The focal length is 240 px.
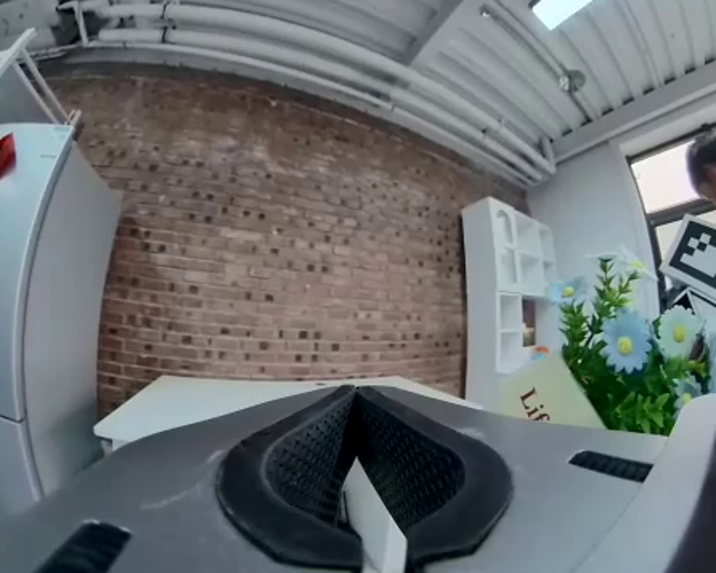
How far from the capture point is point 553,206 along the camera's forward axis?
2.043 meters

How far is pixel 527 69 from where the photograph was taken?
1250 mm

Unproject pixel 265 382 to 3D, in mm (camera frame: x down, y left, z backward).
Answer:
(463, 434, -1078)

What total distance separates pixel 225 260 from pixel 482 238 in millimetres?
1571

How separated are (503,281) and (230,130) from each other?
189.1 centimetres

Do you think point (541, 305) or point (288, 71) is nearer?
point (288, 71)

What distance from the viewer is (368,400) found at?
0.096 metres

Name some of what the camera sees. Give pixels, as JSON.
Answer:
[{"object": "flowers", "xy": [633, 350]}]

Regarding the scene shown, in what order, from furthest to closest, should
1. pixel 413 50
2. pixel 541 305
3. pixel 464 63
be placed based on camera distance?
pixel 541 305 → pixel 464 63 → pixel 413 50

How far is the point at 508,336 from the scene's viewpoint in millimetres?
1513

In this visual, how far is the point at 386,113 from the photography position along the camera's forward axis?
1.546m

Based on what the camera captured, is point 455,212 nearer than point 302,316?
No

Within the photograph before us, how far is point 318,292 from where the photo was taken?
1263 millimetres

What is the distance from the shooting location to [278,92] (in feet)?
4.045

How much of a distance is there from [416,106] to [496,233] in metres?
1.020

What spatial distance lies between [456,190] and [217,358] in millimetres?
2000

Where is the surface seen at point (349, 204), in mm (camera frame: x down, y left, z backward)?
(-483, 50, -1380)

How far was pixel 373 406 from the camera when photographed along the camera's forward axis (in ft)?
0.305
